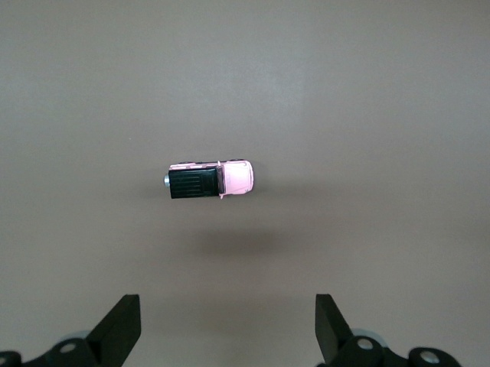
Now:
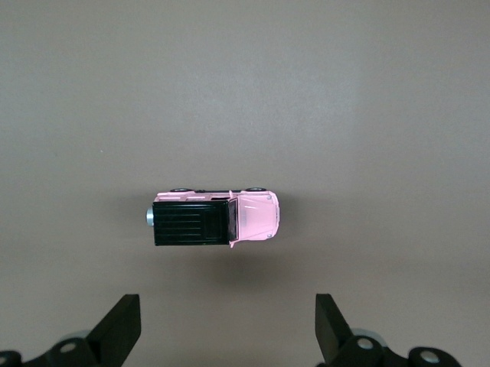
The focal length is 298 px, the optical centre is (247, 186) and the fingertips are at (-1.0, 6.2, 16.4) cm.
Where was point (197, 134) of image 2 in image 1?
[194, 124]
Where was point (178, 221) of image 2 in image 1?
[185, 182]
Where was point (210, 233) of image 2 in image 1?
[206, 188]
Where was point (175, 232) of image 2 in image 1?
[184, 189]
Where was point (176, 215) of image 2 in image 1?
[184, 178]
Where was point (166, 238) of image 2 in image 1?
[178, 193]
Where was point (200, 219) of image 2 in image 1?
[199, 180]
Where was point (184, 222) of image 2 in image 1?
[189, 182]
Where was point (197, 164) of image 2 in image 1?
[195, 144]
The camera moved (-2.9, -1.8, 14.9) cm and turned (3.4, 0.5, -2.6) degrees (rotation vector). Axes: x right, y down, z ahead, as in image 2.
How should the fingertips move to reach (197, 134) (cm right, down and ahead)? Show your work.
In image 1: (194, 124)
Lens distortion: small
Without the rotation = (194, 124) rotated by (-3.4, -0.5, 2.6) degrees = (194, 140)
Disparity in y = 140 − 134 = 6 px, too small to triangulate
Depth ≈ 31.3 cm
Right of the camera = (x − centre x) × depth ÷ focal length = (197 − 247) × 31.3 ÷ 298 = -5.3 cm
Down from the camera = (y − centre y) × depth ÷ focal length = (134 − 186) × 31.3 ÷ 298 = -5.5 cm
From the fingertips = (right, down, depth) − fingertips = (-5.3, -5.5, 31.3) − (-1.0, 6.2, 16.4) = (-4.3, -11.7, 14.9) cm
If I closed now, would that point be between the fingertips? no
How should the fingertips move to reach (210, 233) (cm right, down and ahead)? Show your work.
In image 1: (206, 188)
Lens distortion: small
Without the rotation = (206, 188) rotated by (-3.4, -0.5, 2.6) degrees = (203, 204)
Disparity in y = 204 − 233 = -29 px
Pixels from centre = 204 − 186 = 18 px
Depth = (focal length × move down − pixels from centre × move ahead) ÷ disparity = (298 × (-1.8) − 18 × 14.9) ÷ (-29) = (-536.4 − 268.2) ÷ (-29) = -804.6 ÷ (-29) = 27.7 cm
Right of the camera = (x − centre x) × depth ÷ focal length = (210 − 247) × 27.7 ÷ 298 = -3.4 cm
Down from the camera = (y − centre y) × depth ÷ focal length = (233 − 186) × 27.7 ÷ 298 = 4.4 cm
From the fingertips = (right, down, depth) − fingertips = (-3.4, 4.4, 27.7) − (-1.0, 6.2, 16.4) = (-2.4, -1.8, 11.3) cm
If I closed now, would that point be between the fingertips? no
